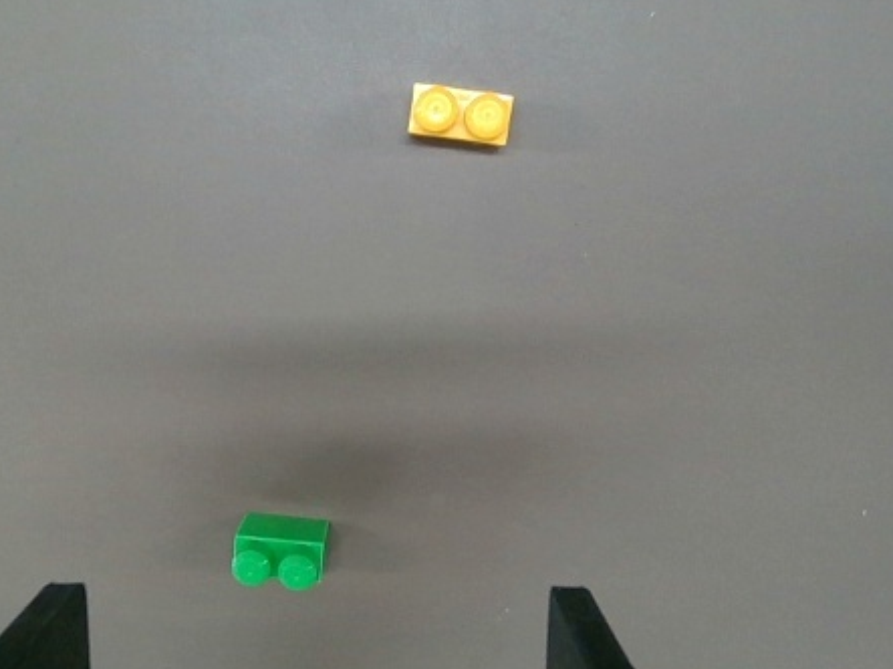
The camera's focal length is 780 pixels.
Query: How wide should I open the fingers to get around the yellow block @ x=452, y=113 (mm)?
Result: 31
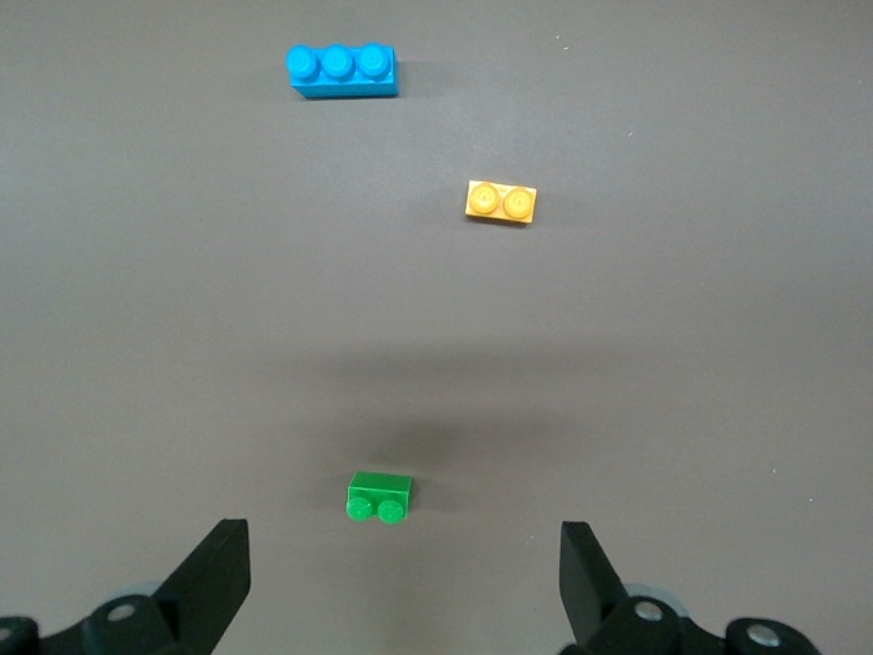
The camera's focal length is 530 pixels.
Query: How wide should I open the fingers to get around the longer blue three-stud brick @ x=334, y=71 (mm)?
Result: 49
